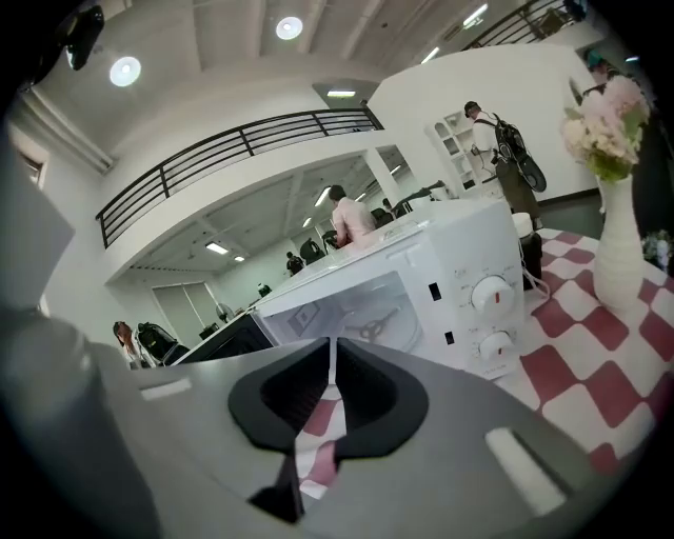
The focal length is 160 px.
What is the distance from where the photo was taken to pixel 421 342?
25.6 centimetres

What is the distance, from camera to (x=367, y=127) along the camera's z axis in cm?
283.1

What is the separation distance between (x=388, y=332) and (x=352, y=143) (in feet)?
10.805

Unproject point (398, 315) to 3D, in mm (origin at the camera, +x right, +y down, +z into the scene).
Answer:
(153, 123, 378)

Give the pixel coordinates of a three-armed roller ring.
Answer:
(371, 327)

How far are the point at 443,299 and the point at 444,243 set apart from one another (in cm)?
8.2

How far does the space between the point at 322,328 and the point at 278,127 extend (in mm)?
3375

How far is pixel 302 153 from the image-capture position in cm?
223.4

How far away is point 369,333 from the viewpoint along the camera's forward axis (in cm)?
37.9

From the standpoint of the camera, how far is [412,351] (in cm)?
25.2

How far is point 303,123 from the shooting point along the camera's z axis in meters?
2.378

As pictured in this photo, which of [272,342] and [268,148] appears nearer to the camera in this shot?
[272,342]

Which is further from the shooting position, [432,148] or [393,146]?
[393,146]

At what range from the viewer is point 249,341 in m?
0.271

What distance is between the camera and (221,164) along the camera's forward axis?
6.412ft

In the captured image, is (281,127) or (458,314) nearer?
(458,314)

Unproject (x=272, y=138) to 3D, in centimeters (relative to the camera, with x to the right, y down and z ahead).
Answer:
(-114.4, -223.8, 221.0)

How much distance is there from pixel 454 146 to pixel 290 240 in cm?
451.2
